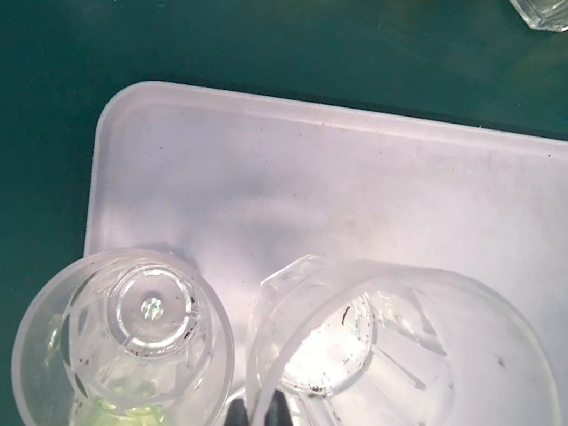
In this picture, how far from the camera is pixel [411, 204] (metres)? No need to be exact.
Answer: 0.26 meters
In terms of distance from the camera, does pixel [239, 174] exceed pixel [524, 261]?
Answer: no
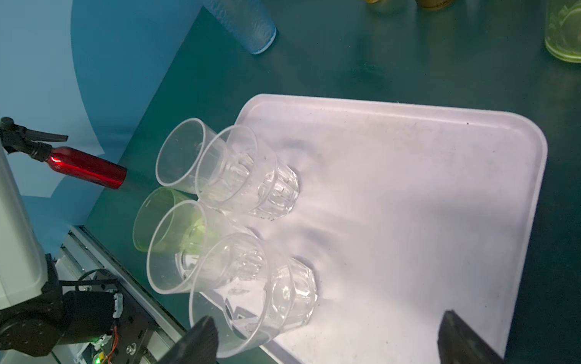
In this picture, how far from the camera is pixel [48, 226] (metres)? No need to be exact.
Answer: 0.63 meters
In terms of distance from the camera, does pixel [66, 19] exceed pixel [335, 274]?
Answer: yes
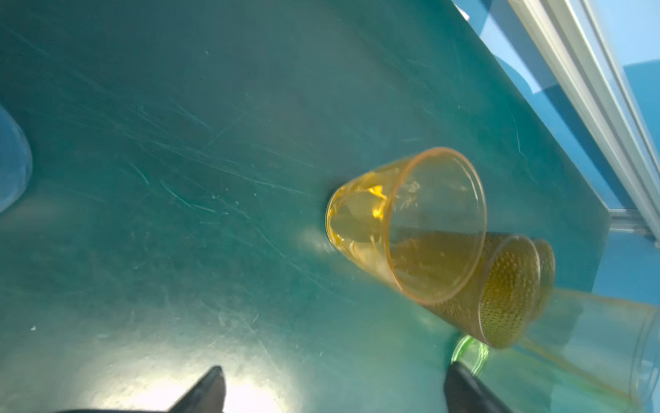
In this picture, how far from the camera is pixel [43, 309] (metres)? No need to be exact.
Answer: 0.13 meters
